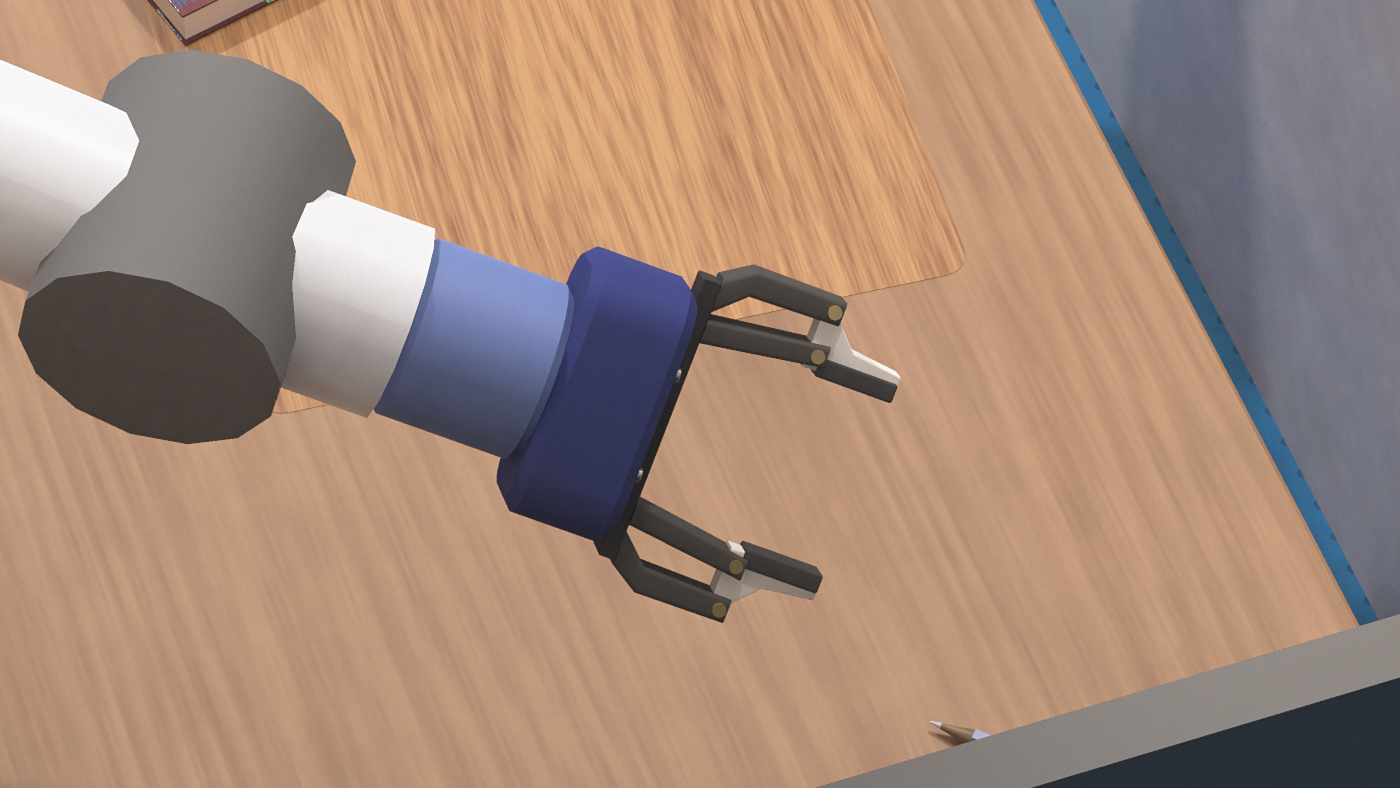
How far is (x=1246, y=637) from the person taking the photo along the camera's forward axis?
1.98 m

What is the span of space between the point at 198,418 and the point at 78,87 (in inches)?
14.89

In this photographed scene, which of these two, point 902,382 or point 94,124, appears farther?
point 902,382

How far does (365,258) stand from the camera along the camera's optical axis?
1.77 metres

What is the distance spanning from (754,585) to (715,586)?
0.01 metres

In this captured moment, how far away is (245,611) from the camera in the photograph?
198.3cm

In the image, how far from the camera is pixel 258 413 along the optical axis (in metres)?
1.77

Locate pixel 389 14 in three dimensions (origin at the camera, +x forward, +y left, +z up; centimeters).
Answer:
(214.9, 11.7, 14.3)

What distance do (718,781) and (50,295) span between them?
1.078 feet

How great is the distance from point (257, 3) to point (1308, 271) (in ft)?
2.56

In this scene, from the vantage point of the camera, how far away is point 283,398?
6.690 feet

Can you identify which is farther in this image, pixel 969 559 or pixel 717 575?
pixel 969 559

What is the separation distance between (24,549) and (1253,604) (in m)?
0.43

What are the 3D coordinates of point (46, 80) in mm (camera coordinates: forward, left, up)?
(1770, 203, 97)

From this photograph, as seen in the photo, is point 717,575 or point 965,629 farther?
point 965,629

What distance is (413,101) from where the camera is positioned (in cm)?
212.4

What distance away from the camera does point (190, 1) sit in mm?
2130

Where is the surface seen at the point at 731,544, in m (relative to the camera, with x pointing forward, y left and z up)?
(1.823, -0.010, -0.048)

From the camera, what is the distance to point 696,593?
181.7 cm

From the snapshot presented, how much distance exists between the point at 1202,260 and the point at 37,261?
1.26 meters

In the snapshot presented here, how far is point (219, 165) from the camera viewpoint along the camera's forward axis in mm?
1753
